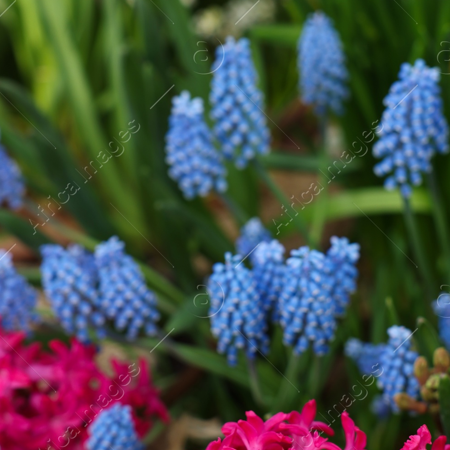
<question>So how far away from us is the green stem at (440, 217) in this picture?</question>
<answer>~0.52 m</answer>
